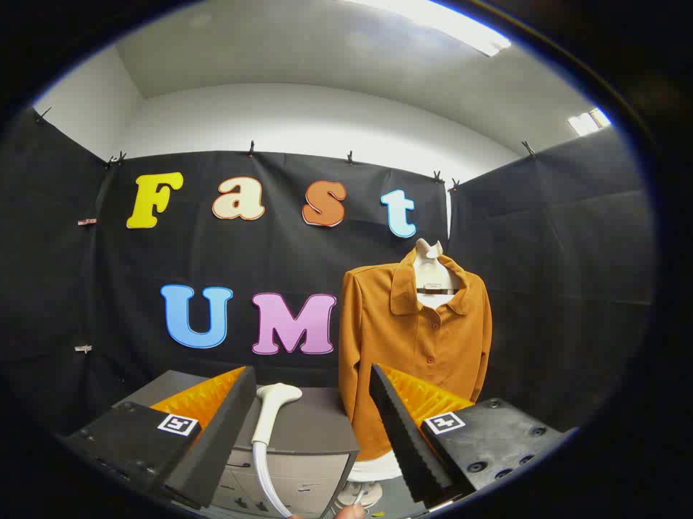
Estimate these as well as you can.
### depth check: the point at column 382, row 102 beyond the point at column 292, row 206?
Yes

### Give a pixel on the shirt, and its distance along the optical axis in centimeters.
column 414, row 353, 48.7 cm

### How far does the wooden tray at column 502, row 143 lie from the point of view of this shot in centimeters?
Wooden tray not visible

